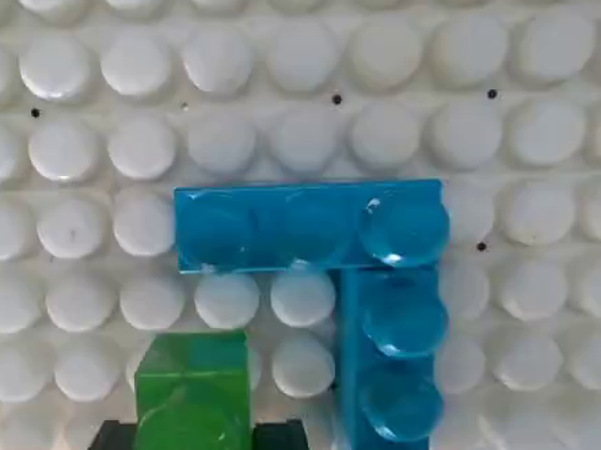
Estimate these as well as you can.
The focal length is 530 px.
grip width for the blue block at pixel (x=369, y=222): 2.8 cm
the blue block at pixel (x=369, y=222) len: 8.9 cm
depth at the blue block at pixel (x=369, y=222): 17.8 cm
